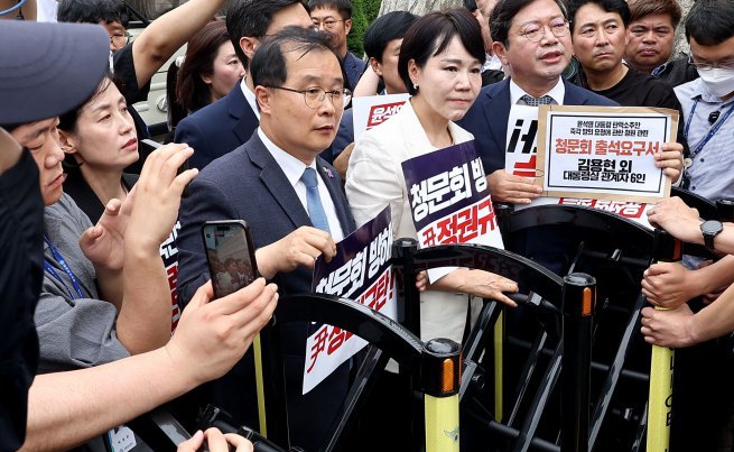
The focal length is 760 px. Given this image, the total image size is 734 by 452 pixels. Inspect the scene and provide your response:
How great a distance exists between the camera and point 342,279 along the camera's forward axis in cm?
190

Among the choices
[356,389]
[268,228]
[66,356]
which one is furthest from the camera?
[268,228]

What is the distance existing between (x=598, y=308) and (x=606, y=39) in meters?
1.75

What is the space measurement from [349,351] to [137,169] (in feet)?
5.11

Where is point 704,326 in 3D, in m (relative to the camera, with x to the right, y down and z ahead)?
(0.98, 0.29, 2.20)

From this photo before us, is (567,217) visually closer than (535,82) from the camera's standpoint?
Yes

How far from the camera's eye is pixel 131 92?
348 cm

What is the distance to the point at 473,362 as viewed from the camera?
6.74 feet

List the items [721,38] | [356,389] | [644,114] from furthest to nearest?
[721,38] → [644,114] → [356,389]

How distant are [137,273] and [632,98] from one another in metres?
2.82

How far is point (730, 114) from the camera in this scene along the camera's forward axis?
3.34 metres

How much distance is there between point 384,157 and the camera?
274 centimetres

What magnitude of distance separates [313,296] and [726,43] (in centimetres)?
245

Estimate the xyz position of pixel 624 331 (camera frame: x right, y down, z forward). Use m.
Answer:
(0.87, 0.36, 2.54)

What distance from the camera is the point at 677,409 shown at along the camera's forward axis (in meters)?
3.04

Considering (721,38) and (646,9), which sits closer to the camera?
(721,38)

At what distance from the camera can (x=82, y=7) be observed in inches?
157

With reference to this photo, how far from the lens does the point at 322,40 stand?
8.40ft

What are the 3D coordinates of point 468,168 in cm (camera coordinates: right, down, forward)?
(34, -19, 251)

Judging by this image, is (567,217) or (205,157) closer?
(567,217)

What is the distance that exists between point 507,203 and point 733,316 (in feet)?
3.68

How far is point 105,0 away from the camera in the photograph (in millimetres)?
4158

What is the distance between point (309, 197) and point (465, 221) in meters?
0.52
